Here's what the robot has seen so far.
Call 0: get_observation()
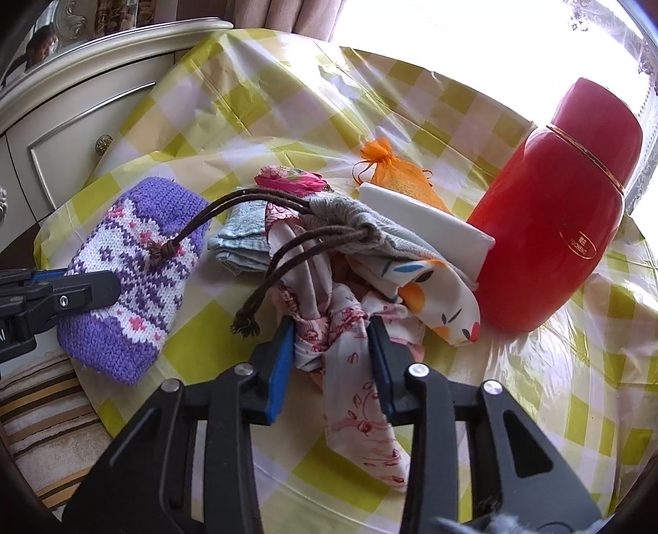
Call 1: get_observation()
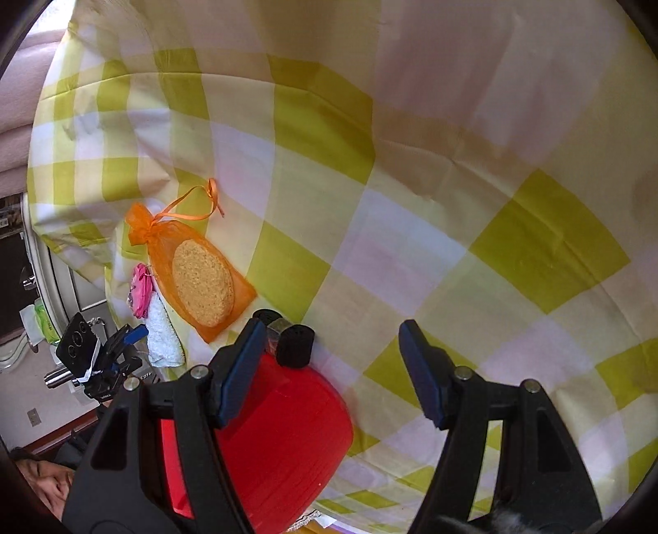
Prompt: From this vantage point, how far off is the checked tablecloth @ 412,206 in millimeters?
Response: 98

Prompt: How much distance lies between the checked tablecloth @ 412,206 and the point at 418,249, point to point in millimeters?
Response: 18

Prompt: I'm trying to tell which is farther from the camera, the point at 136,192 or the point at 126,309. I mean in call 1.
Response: point at 126,309

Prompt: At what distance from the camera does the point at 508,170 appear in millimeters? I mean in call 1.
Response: 71

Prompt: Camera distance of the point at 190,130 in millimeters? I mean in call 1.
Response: 125

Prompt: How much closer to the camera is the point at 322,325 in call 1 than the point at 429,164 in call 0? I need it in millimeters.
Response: 228

